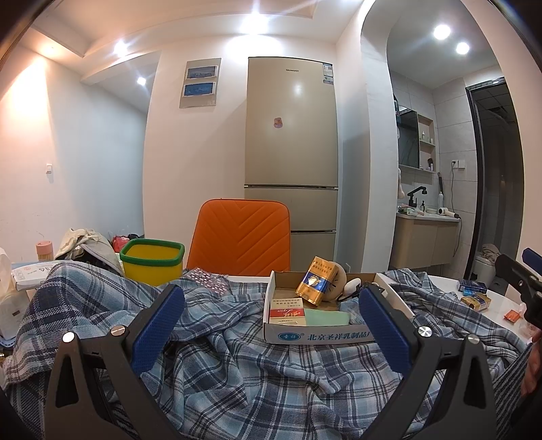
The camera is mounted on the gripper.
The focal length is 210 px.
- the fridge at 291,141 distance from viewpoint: 104.8 centimetres
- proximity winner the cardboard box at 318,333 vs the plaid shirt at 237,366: the plaid shirt
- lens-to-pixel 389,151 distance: 115.4 centimetres
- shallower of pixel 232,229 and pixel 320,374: pixel 320,374
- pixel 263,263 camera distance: 68.8 centimetres
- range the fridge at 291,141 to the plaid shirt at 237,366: 105.5 centimetres
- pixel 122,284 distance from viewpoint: 17.8 centimetres
